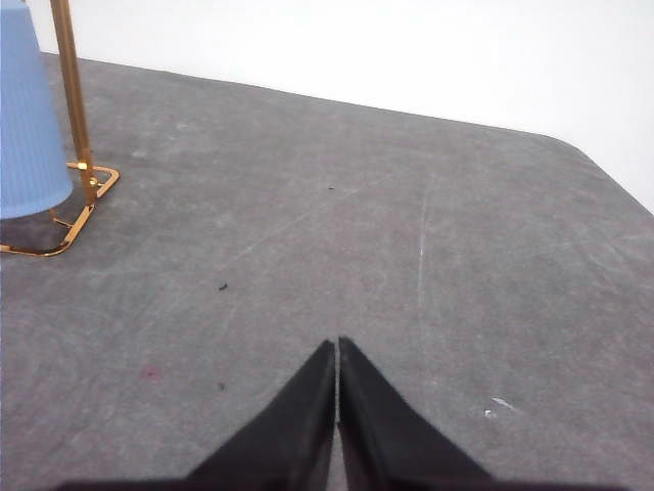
1. Which is further into the scene, the point at x=546, y=26 or the point at x=222, y=139? Format: JSON
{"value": "point at x=546, y=26"}
2. Which is further into the scene, the point at x=29, y=306 or the point at x=200, y=90? Format: JSON
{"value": "point at x=200, y=90"}
3. Which is further into the scene, the point at x=288, y=71 or the point at x=501, y=226? Format: JSON
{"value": "point at x=288, y=71"}
